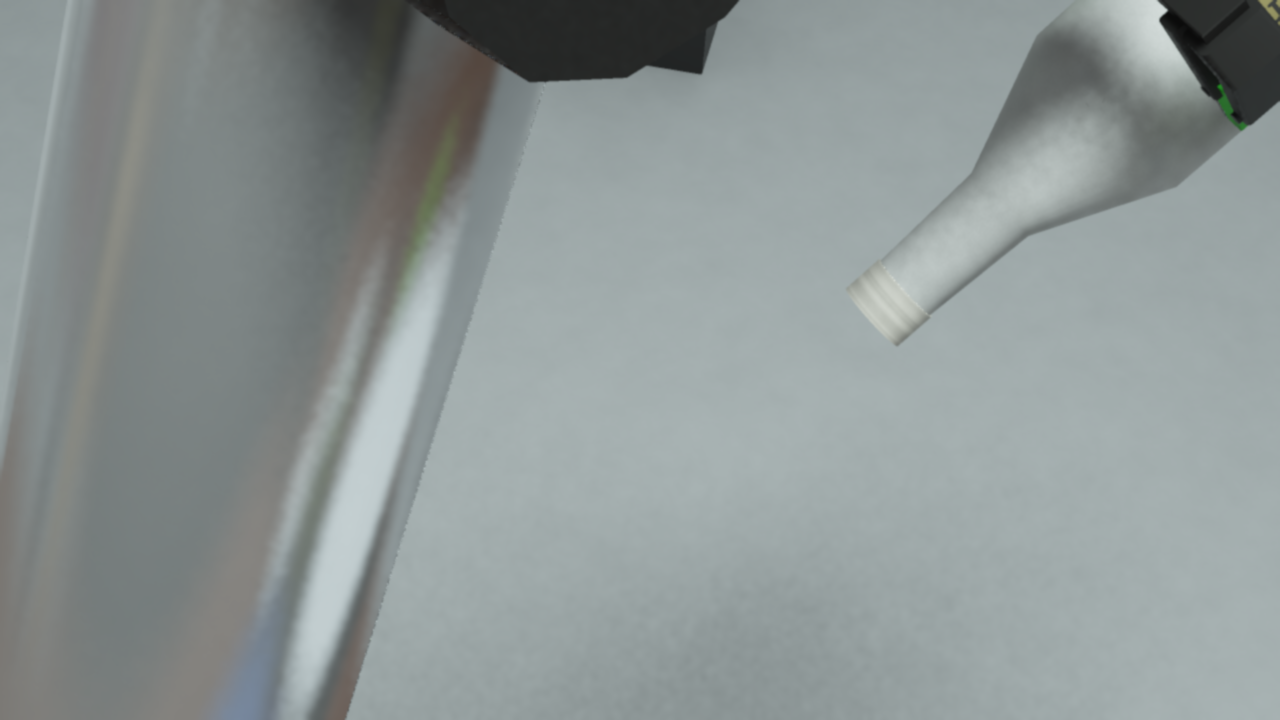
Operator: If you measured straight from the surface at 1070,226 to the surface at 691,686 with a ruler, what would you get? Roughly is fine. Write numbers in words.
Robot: Three feet.
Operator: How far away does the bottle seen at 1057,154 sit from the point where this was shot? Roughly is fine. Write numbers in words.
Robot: Two feet.
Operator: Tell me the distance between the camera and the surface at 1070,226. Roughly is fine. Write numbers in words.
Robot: Seven feet.
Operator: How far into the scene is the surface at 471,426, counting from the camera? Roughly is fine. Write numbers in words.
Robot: Six feet.
